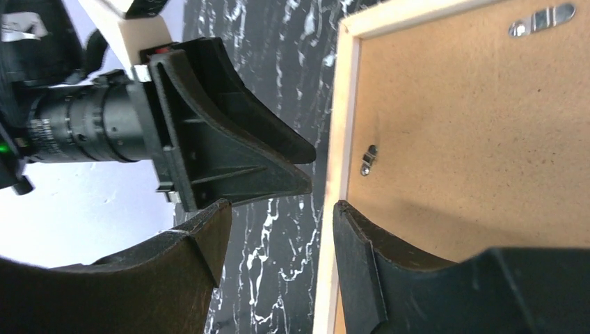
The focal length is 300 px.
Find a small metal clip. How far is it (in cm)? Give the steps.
Pixel: (369, 156)
Edge pixels: (361, 175), (374, 145)
Apparent size = sqrt((374 - 361)^2 + (175 - 145)^2) = 33 px
Physical size ≈ 2.2 cm
Distance from the camera = focal length * physical size / apparent size = 300 * 2.2 / 33 = 20.0 cm
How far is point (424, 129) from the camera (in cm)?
17.3
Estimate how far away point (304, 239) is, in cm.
28.0
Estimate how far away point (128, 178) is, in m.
0.605
